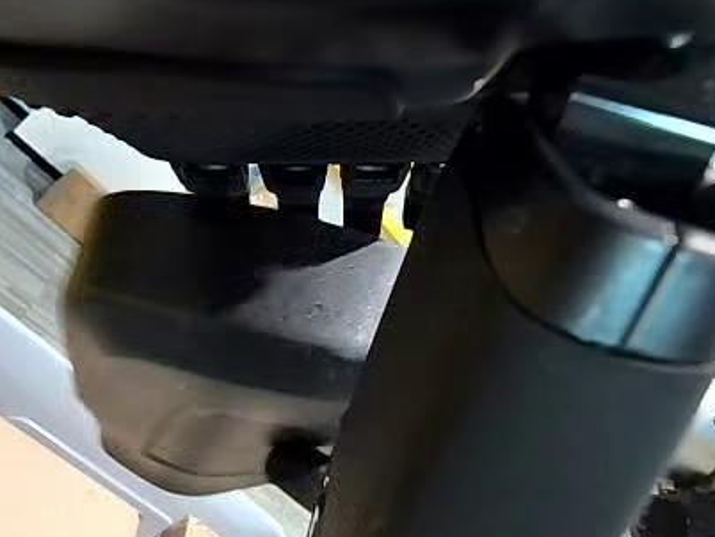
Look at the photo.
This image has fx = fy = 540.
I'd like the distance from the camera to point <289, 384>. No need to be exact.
14 cm
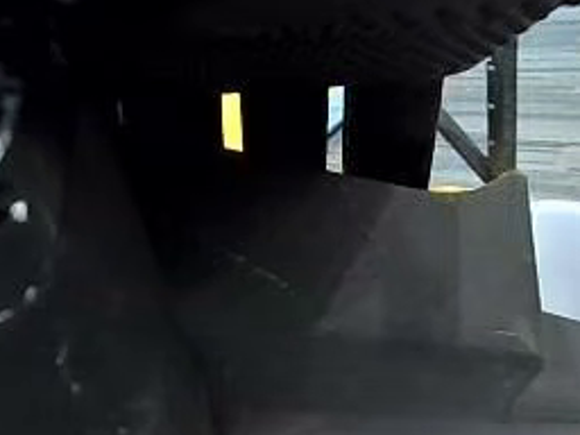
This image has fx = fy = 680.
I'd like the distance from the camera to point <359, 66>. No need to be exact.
7 cm
